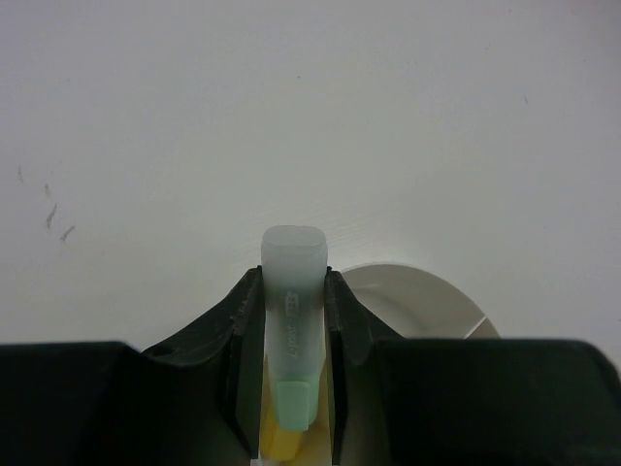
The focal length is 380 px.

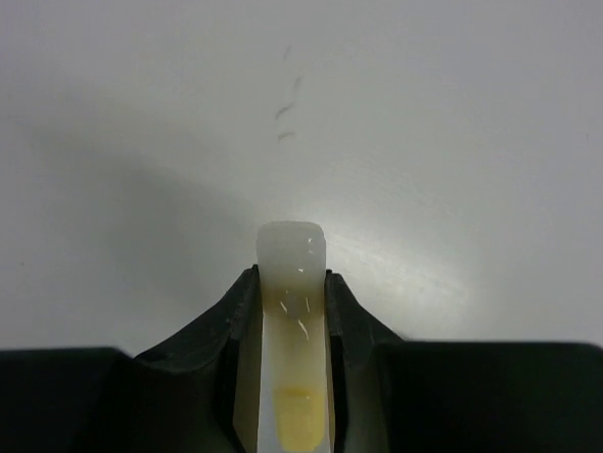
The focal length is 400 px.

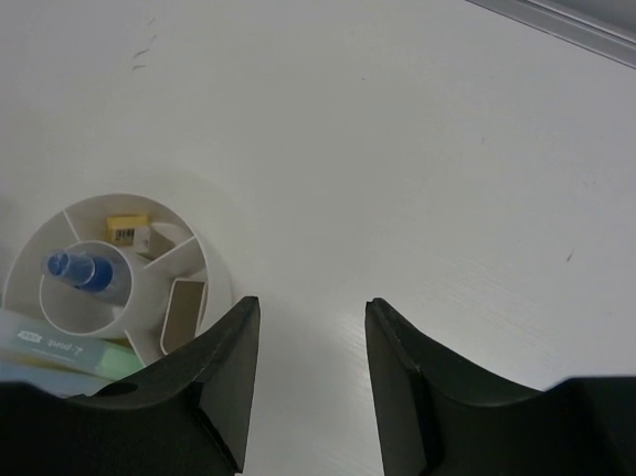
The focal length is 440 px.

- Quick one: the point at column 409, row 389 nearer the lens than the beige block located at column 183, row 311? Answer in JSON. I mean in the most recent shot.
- {"value": true}
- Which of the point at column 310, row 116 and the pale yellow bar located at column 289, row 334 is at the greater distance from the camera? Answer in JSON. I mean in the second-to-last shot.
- {"value": "point at column 310, row 116"}
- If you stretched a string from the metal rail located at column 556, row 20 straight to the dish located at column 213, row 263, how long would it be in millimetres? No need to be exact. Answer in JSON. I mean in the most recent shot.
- {"value_mm": 431}
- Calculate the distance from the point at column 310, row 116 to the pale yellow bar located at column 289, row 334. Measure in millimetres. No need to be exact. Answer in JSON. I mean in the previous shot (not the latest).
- {"value_mm": 170}
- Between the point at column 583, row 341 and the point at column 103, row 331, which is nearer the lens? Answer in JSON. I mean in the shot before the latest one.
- {"value": "point at column 103, row 331"}
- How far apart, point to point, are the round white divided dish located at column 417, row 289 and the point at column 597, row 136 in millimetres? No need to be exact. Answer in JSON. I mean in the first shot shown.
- {"value_mm": 344}
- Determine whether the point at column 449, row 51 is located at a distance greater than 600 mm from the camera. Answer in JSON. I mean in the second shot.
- {"value": false}
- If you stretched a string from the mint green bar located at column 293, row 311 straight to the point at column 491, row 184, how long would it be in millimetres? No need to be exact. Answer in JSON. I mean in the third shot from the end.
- {"value_mm": 295}
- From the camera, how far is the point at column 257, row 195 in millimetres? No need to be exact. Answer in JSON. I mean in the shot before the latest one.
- {"value_mm": 275}
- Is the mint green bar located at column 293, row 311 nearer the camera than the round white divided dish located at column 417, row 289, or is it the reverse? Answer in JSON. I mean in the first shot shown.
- {"value": "mint green bar"}
